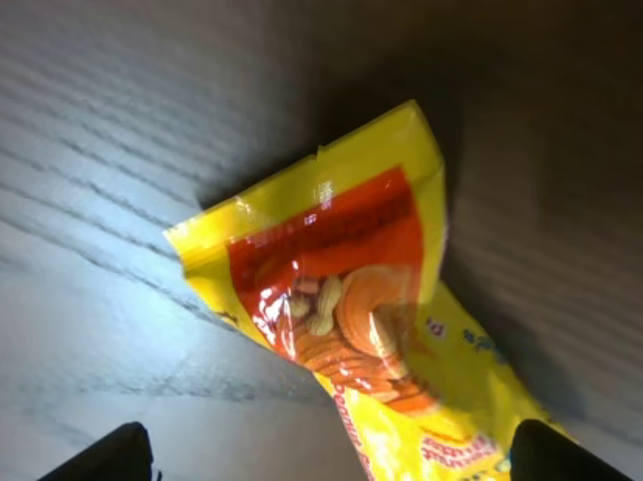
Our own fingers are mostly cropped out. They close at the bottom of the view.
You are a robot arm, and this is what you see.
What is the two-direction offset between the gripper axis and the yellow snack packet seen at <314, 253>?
left by 0.002 meters and up by 0.030 meters
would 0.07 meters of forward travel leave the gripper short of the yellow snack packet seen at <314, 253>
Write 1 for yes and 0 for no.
0
